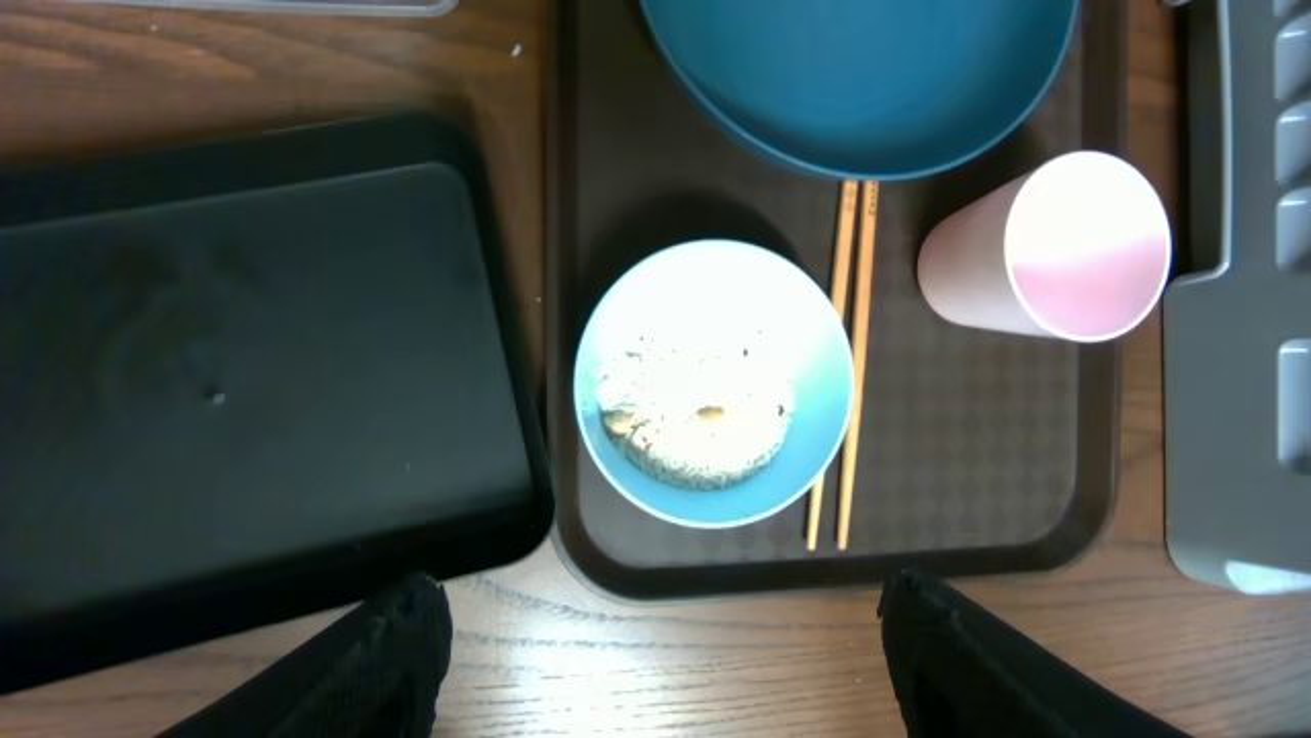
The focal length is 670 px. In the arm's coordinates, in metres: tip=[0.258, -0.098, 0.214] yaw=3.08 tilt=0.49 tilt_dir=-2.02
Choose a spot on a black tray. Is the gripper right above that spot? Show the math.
Black tray: at (275, 449)
Spot straight below the gripper: (564, 440)
Error right in the image ≈ -0.127 m
Error up in the image ≈ -0.004 m
Image right, in the arm's axes = (cos(yaw), sin(yaw)) = (cos(3.08), sin(3.08)) = (-0.998, 0.062)
Image up, in the arm's axes = (-sin(yaw), cos(yaw)) = (-0.062, -0.998)
Move = error right × image right + error up × image up = -0.127 × (-0.998, 0.062) + (-0.004) × (-0.062, -0.998) = (0.127, -0.004) m
Target = tip + move = (0.258, -0.098) + (0.127, -0.004) = (0.385, -0.102) m
Distance to move = √(0.127² + (-0.004)²) = 0.127 m
Lined up (within 0.02 m)? 0.127 ≥ 0.02, so no
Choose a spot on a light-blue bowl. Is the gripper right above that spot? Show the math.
Light-blue bowl: at (711, 290)
Spot straight below the gripper: (564, 440)
Error right in the image ≈ 0.064 m
Error up in the image ≈ 0.070 m
Image right, in the arm's axes = (cos(yaw), sin(yaw)) = (cos(3.08), sin(3.08)) = (-0.998, 0.062)
Image up, in the arm's axes = (-sin(yaw), cos(yaw)) = (-0.062, -0.998)
Move = error right × image right + error up × image up = 0.064 × (-0.998, 0.062) + 0.070 × (-0.062, -0.998) = (-0.068, -0.066) m
Target = tip + move = (0.258, -0.098) + (-0.068, -0.066) = (0.190, -0.164) m
Distance to move = √((-0.068)² + (-0.066)²) = 0.095 m
Lined up (within 0.02 m)? 0.095 ≥ 0.02, so no
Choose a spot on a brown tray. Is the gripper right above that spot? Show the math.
Brown tray: at (986, 478)
Spot straight below the gripper: (564, 440)
Error right in the image ≈ 0.225 m
Error up in the image ≈ -0.023 m
Image right, in the arm's axes = (cos(yaw), sin(yaw)) = (cos(3.08), sin(3.08)) = (-0.998, 0.062)
Image up, in the arm's axes = (-sin(yaw), cos(yaw)) = (-0.062, -0.998)
Move = error right × image right + error up × image up = 0.225 × (-0.998, 0.062) + (-0.023) × (-0.062, -0.998) = (-0.223, 0.037) m
Target = tip + move = (0.258, -0.098) + (-0.223, 0.037) = (0.035, -0.061) m
Distance to move = √((-0.223)² + 0.037²) = 0.226 m
Lined up (within 0.02 m)? 0.226 ≥ 0.02, so no
